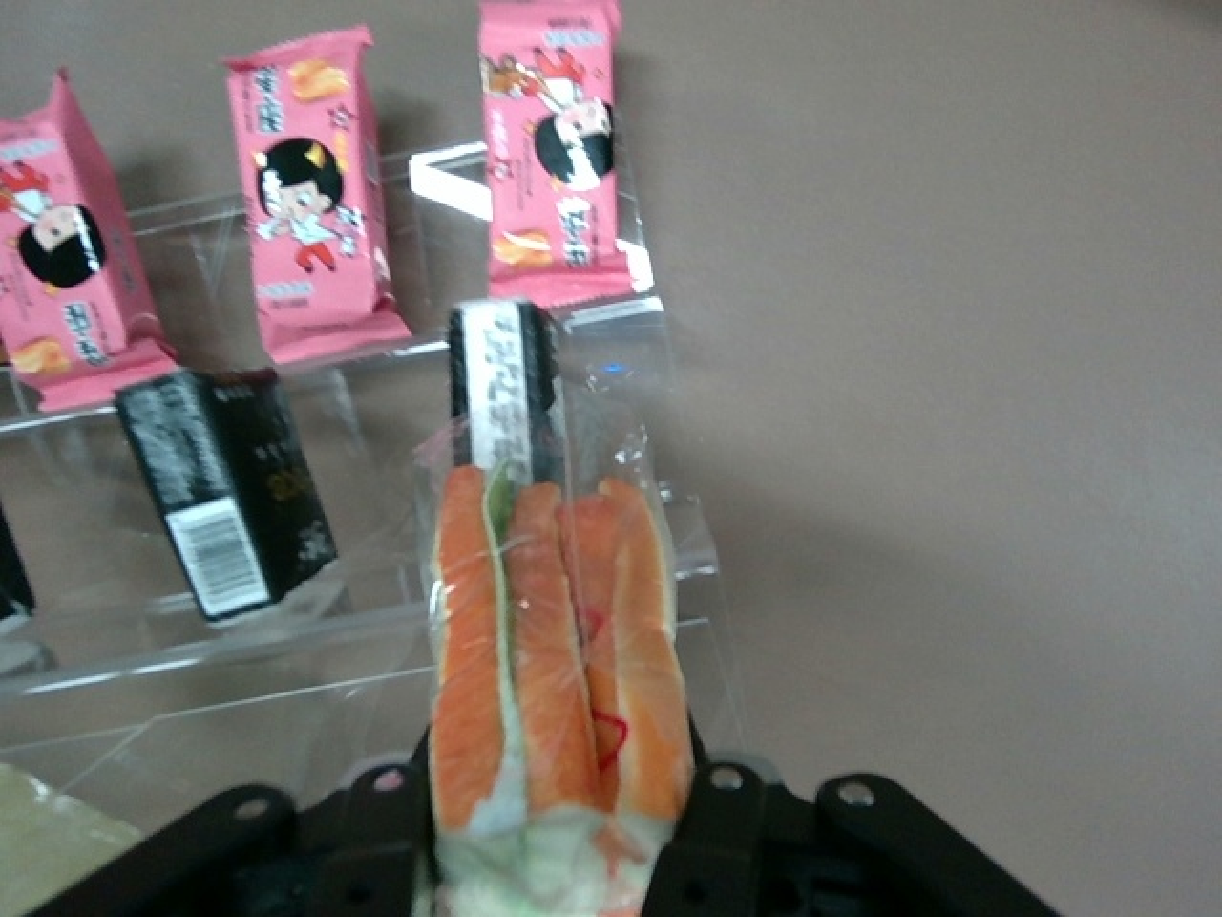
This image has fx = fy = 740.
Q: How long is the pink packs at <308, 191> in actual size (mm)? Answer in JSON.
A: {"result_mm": 116}
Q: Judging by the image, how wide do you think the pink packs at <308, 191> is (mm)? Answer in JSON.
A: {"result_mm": 50}
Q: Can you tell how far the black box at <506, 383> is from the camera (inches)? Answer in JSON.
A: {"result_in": 8.2}
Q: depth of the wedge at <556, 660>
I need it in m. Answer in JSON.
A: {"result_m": 0.122}
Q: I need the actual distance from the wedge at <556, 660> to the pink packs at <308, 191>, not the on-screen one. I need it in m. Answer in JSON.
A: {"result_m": 0.232}
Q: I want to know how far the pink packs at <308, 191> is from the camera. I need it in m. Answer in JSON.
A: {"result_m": 0.277}
